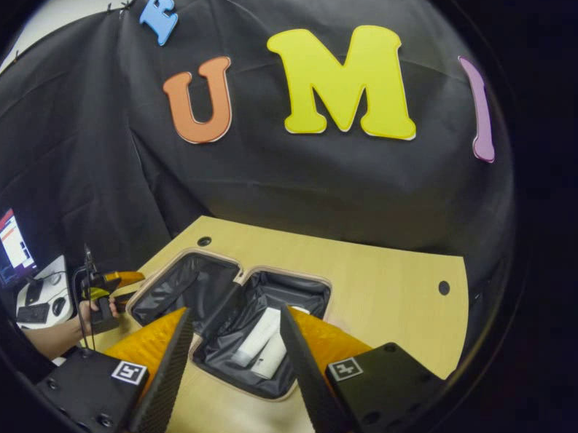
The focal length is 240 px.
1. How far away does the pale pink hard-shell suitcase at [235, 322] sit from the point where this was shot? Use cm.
around 49.6cm
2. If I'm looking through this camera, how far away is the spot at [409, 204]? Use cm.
around 56.6cm
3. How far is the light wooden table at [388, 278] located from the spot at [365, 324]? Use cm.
around 16.4cm
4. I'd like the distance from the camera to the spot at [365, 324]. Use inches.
around 17.4in
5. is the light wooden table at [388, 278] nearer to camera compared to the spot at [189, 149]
yes
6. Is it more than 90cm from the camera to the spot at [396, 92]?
no
